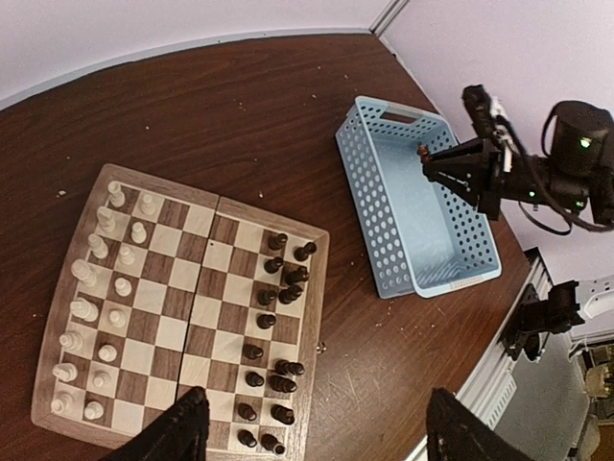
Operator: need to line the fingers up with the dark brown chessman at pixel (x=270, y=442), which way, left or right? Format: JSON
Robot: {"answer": "left"}
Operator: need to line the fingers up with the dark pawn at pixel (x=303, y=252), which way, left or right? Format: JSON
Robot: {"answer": "left"}
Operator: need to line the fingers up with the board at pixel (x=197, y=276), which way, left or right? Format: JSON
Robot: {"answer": "left"}
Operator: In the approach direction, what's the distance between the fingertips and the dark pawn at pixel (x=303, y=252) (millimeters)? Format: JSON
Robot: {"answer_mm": 263}
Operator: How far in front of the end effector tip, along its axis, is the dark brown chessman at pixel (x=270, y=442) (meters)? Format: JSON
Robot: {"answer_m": 0.112}
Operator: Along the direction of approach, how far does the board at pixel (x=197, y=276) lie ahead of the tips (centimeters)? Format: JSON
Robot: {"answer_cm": 20.9}
